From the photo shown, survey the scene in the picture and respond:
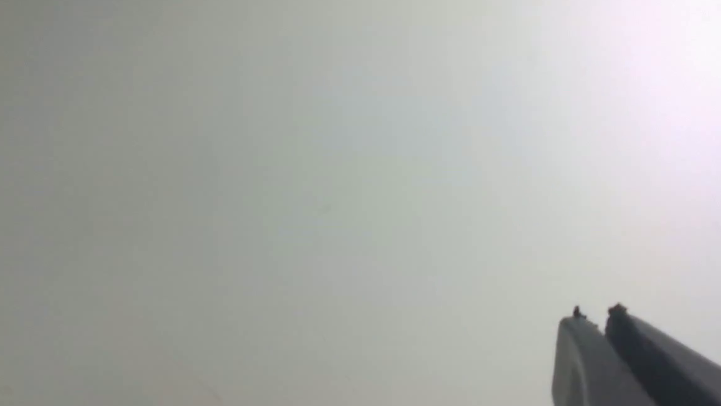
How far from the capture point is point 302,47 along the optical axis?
23.67 inches

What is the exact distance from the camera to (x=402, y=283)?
0.598 metres

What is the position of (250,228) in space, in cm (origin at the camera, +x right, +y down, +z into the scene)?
(-11.5, 2.7, 59.4)

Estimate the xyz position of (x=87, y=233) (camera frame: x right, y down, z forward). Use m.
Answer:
(-0.280, 0.032, 0.590)

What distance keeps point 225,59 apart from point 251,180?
12.8cm

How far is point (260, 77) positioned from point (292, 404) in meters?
0.346

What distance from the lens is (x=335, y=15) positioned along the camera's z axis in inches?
23.77

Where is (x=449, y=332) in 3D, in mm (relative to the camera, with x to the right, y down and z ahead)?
(96, 139, 599)

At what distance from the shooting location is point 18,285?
586mm

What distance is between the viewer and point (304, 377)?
0.594 m

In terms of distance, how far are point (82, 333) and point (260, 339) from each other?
18.1 centimetres

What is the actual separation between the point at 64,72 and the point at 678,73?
2.134 feet

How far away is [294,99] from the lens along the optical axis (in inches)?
23.58

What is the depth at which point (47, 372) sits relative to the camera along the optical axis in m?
0.583

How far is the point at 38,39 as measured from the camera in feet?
1.954

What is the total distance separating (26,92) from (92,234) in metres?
0.159

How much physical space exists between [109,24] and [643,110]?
57.2cm

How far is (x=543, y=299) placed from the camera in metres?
0.604
